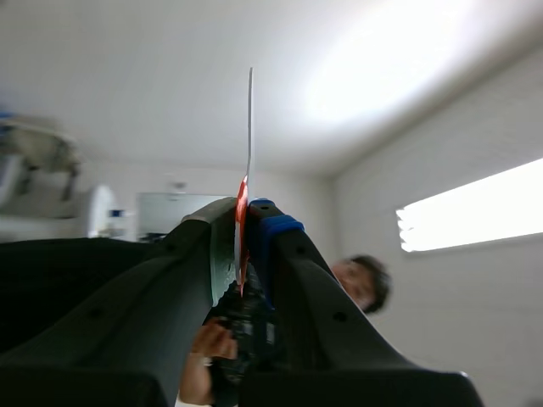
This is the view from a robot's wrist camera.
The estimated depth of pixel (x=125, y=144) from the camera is two hundred two centimetres.
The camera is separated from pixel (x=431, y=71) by one hundred forty-four centimetres.
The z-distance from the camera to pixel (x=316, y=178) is two hundred sixty-seven centimetres.
